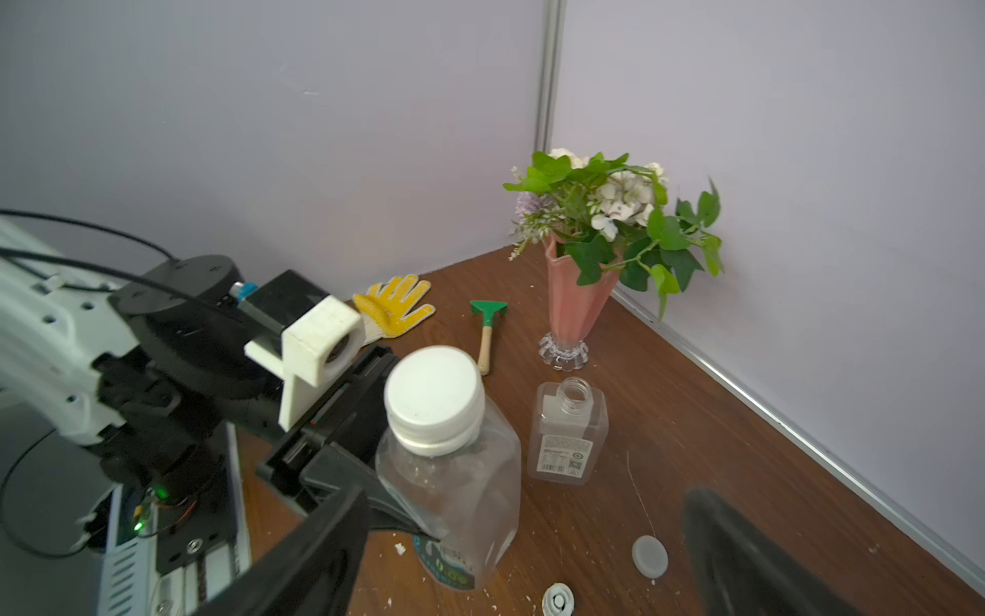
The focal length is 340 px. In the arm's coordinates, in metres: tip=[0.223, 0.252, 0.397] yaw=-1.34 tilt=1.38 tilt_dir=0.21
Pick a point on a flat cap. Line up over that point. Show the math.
Flat cap: pixel (650, 555)
Where the gripper would land: below the picture
Gap right in the picture ≈ 0.200 m
Gap up in the picture ≈ 0.121 m
Picture right, in the arm's axes = (cos(yaw), sin(yaw)) = (cos(-1.34), sin(-1.34)) = (0.229, -0.973)
Picture up, in the arm's axes = (-sin(yaw), cos(yaw)) = (0.973, 0.229)
Move = gap right × picture right + gap up × picture up = 0.200 × (0.229, -0.973) + 0.121 × (0.973, 0.229) = (0.164, -0.167) m
Goal = tip + move = (0.223, 0.252) + (0.164, -0.167) = (0.387, 0.085) m
Distance to move = √(0.164² + (-0.167)²) = 0.234 m
Already lined up (within 0.02 m)? 0.234 ≥ 0.02, so no
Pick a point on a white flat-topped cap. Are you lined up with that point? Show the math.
White flat-topped cap: pixel (433, 393)
Where the gripper would land: below the picture
Gap right in the picture ≈ -0.031 m
Gap up in the picture ≈ 0.048 m
Picture right, in the arm's axes = (cos(yaw), sin(yaw)) = (cos(-1.34), sin(-1.34)) = (0.229, -0.973)
Picture up, in the arm's axes = (-sin(yaw), cos(yaw)) = (0.973, 0.229)
Move = gap right × picture right + gap up × picture up = -0.031 × (0.229, -0.973) + 0.048 × (0.973, 0.229) = (0.040, 0.041) m
Goal = tip + move = (0.223, 0.252) + (0.040, 0.041) = (0.263, 0.293) m
Distance to move = √(0.040² + 0.041²) = 0.057 m
Lined up (within 0.02 m)? 0.057 ≥ 0.02, so no
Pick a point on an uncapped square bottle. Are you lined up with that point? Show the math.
Uncapped square bottle: pixel (567, 432)
Where the gripper would land: below the picture
Gap right in the picture ≈ 0.086 m
Gap up in the picture ≈ 0.194 m
Picture right, in the arm's axes = (cos(yaw), sin(yaw)) = (cos(-1.34), sin(-1.34)) = (0.229, -0.973)
Picture up, in the arm's axes = (-sin(yaw), cos(yaw)) = (0.973, 0.229)
Move = gap right × picture right + gap up × picture up = 0.086 × (0.229, -0.973) + 0.194 × (0.973, 0.229) = (0.208, -0.039) m
Goal = tip + move = (0.223, 0.252) + (0.208, -0.039) = (0.431, 0.213) m
Distance to move = √(0.208² + (-0.039)²) = 0.212 m
Lined up (within 0.02 m)? 0.212 ≥ 0.02, so no
